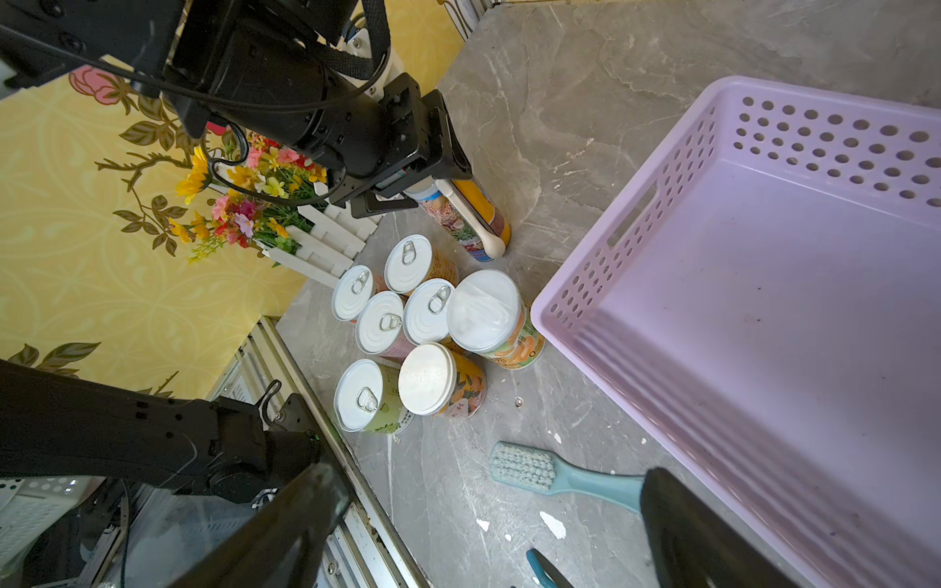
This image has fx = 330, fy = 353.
- TCP to the can at column 476, row 214 along tool axis: 29.7 centimetres
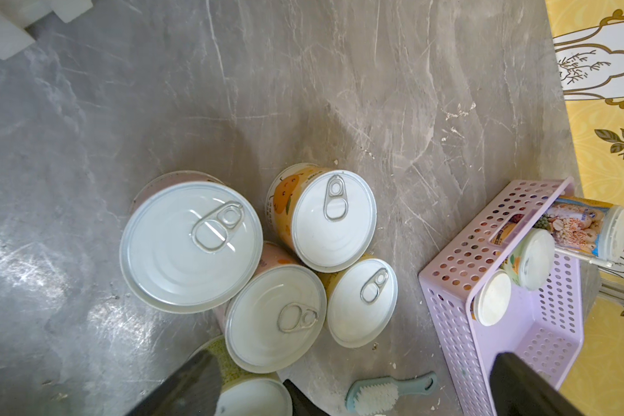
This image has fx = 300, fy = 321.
- TCP to the loose cans along tool axis: 9.0 centimetres
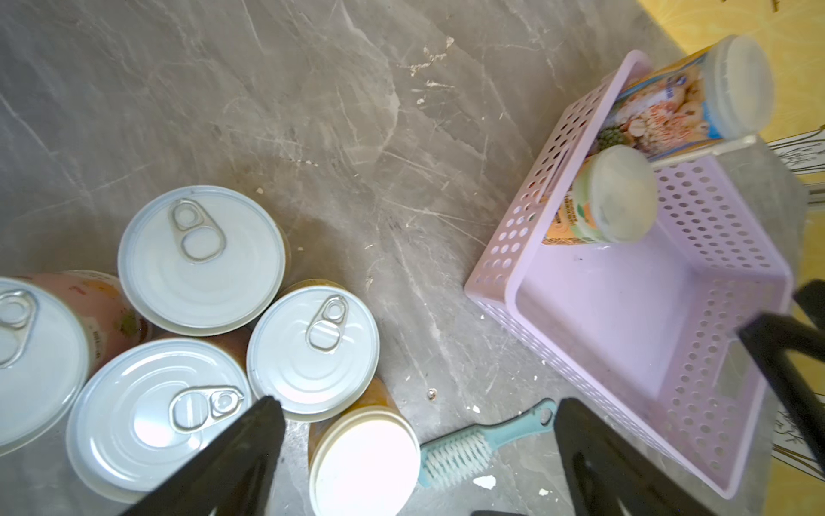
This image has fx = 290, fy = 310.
- TCP to the white-topped can at column 363, row 465 along tool axis: 3.3 centimetres
